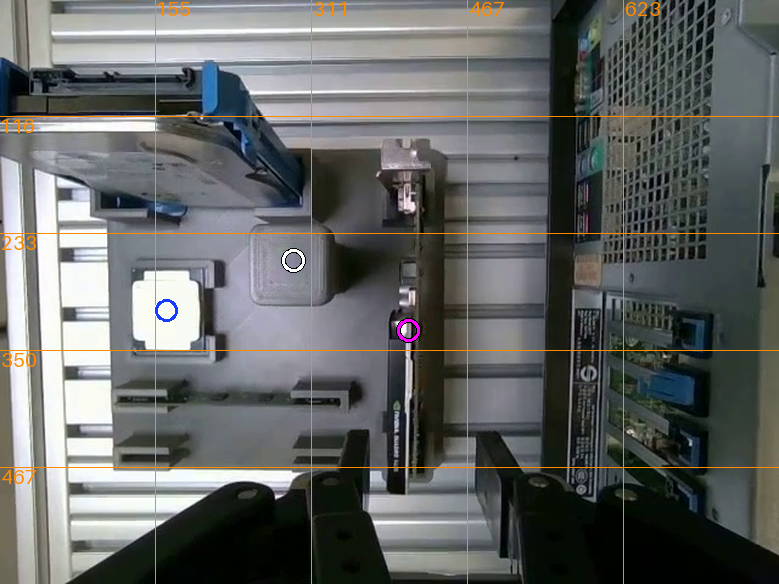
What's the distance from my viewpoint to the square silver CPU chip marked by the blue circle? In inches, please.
11.6

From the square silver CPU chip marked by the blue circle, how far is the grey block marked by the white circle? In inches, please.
6.5

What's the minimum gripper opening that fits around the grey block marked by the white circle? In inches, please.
1.2

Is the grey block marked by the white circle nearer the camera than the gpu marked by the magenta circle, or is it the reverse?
grey block

